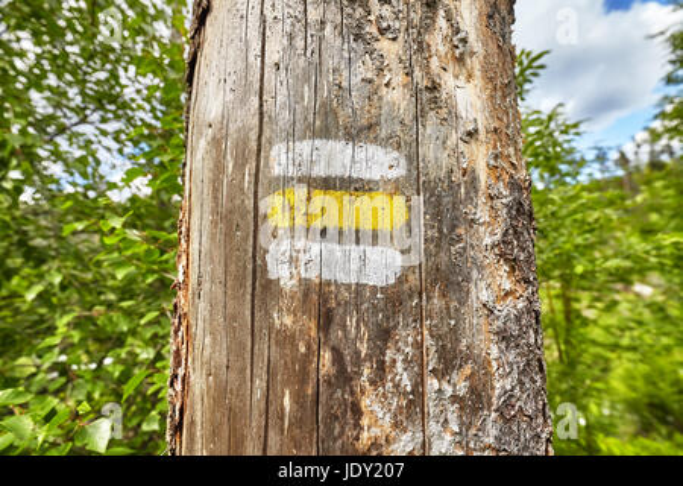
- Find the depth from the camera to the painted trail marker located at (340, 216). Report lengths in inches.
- 13.0 in
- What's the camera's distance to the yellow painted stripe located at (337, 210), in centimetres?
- 33.1 cm
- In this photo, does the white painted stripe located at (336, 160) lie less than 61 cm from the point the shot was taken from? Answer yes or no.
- yes
